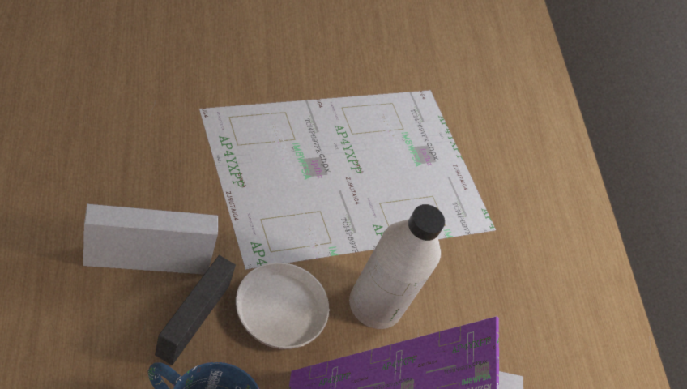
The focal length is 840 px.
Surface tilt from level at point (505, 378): 0°
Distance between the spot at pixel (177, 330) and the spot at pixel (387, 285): 7.7 inches
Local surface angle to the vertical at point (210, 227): 90°
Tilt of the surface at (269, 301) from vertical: 90°
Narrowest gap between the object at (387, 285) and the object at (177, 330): 4.8 inches
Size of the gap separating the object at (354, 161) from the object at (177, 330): 1.0 inches
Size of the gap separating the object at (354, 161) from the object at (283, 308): 0.4 inches
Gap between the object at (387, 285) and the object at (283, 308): 1.0 inches
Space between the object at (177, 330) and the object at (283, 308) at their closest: 0.4 inches
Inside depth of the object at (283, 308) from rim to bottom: 0.4 inches
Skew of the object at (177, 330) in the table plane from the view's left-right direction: 63°
